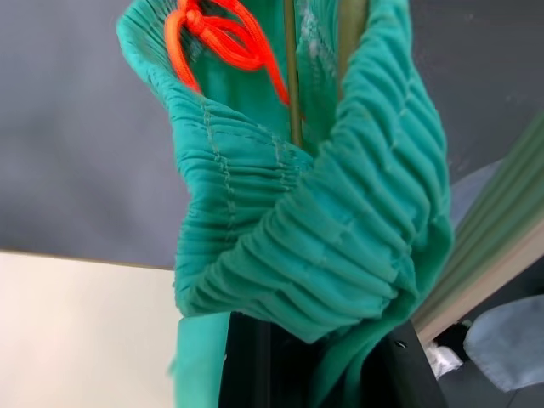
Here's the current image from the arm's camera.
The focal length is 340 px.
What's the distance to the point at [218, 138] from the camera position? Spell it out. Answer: eight centimetres
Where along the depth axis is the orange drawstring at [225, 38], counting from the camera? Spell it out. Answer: thirteen centimetres
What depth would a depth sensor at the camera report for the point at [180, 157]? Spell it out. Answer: eight centimetres
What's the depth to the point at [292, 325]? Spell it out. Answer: six centimetres
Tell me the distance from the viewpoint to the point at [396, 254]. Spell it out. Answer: six centimetres
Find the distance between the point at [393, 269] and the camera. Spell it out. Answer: six centimetres
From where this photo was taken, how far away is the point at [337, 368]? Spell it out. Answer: seven centimetres
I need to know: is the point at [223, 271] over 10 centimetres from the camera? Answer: no
